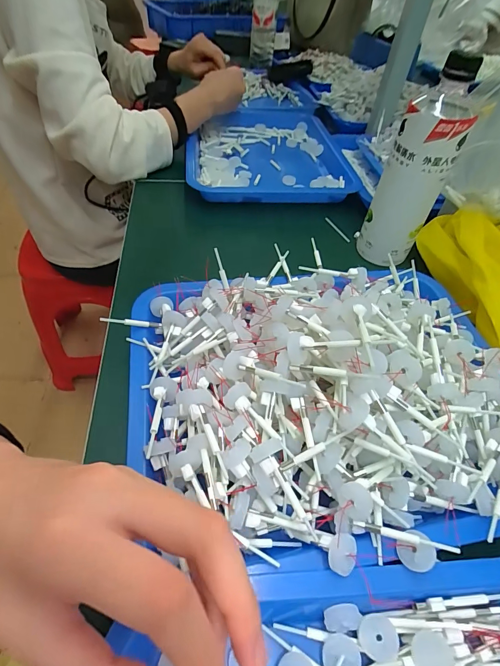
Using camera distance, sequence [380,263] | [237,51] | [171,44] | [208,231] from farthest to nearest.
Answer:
[237,51] → [171,44] → [208,231] → [380,263]

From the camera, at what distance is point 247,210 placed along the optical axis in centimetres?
53.0

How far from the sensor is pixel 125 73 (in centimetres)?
80.1

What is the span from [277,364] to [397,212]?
0.924 feet

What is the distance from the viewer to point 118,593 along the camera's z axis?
10.5 centimetres

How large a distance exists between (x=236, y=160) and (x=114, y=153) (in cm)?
19.9

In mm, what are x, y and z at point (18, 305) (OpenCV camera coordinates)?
(-882, -103, 1343)

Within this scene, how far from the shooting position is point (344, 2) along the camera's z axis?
46.75 inches

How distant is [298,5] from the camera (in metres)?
1.31

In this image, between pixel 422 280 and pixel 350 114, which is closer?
pixel 422 280

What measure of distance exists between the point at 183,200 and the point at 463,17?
1.23 metres

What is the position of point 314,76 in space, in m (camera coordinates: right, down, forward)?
(0.161, -0.645, 0.886)

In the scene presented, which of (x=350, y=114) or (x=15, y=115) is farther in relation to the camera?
(x=350, y=114)

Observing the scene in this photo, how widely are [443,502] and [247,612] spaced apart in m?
0.17

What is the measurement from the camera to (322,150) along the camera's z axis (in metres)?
0.65

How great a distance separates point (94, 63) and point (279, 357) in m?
0.49

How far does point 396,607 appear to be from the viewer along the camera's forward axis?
0.696 ft

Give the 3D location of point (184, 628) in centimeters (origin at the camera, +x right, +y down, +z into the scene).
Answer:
(-1.9, 8.8, 10.5)

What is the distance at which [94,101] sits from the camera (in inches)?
18.65

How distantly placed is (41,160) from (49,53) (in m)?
0.23

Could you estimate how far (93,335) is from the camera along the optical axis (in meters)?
1.32

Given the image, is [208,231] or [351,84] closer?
[208,231]

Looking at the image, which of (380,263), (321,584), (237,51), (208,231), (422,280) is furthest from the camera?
(237,51)
